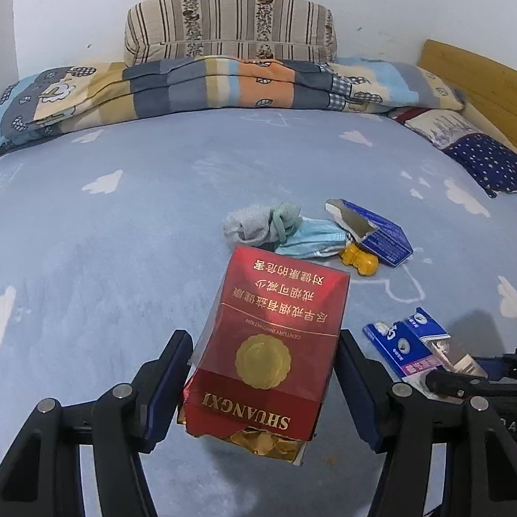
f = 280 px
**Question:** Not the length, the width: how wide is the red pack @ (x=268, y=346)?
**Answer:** Around 4.9 centimetres

